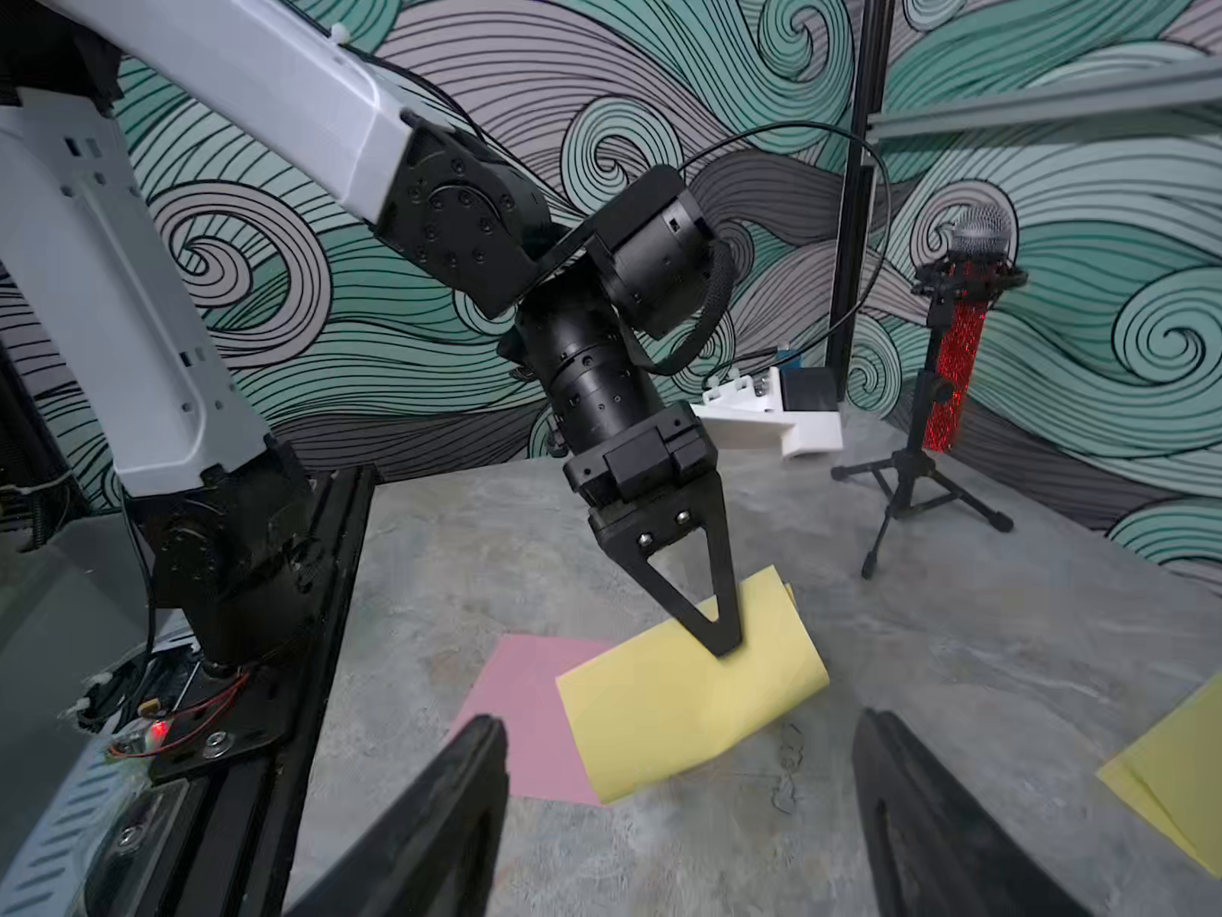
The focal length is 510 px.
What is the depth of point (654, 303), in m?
0.273
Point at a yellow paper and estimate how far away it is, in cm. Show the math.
Pixel: (661, 704)
Edge pixels: (577, 747), (804, 629)
Apparent size = sqrt((804 - 577)^2 + (747 - 629)^2) = 256 px
Real size ≈ 11.9 cm
Depth = focal length * real size / apparent size = 510 * 11.9 / 256 = 23.7 cm
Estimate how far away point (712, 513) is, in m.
0.253
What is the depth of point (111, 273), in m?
0.275
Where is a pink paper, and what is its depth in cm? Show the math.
Pixel: (513, 692)
Edge pixels: (520, 796), (534, 636)
Apparent size = sqrt((534 - 520)^2 + (796 - 636)^2) = 161 px
Real size ≈ 11.8 cm
Depth = focal length * real size / apparent size = 510 * 11.8 / 161 = 37.4 cm
